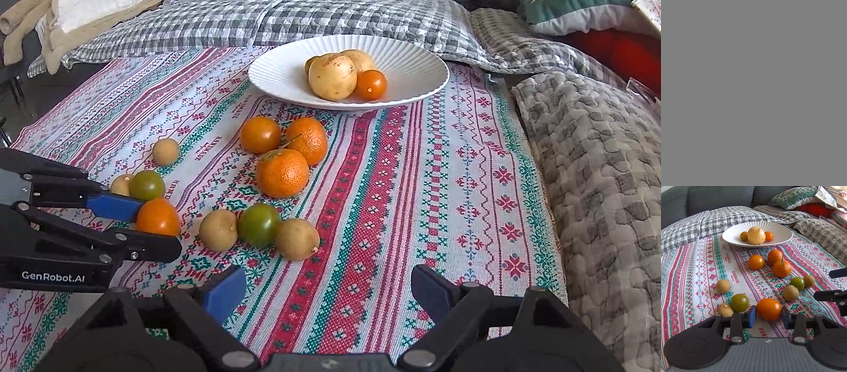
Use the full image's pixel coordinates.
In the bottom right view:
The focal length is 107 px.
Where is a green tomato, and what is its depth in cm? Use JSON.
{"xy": [739, 302], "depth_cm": 15.3}
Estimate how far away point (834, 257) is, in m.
0.313
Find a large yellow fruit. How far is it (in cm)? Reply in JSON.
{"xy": [756, 235], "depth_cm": 26.6}
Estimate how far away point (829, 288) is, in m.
0.209
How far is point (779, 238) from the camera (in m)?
0.306
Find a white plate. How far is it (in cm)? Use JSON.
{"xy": [783, 233], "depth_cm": 31.8}
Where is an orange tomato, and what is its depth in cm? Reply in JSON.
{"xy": [768, 308], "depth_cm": 13.8}
